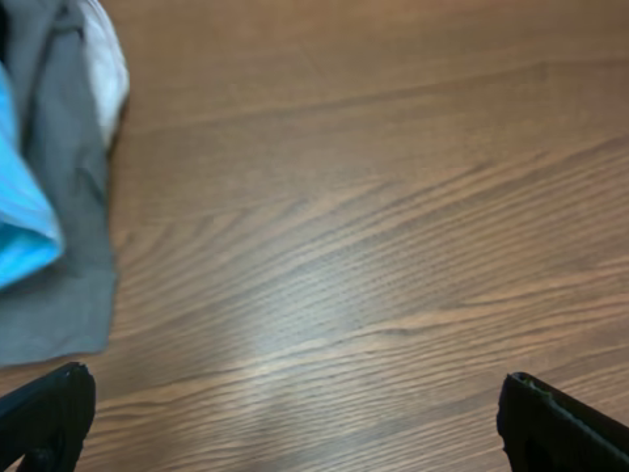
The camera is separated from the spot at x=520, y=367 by 14.1 inches.
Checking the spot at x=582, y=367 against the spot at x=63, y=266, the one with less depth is the spot at x=63, y=266.
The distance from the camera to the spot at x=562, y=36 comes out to 19.0 inches.
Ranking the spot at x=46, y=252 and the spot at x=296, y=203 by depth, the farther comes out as the spot at x=296, y=203.
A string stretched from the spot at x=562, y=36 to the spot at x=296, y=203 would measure 14.6 inches.
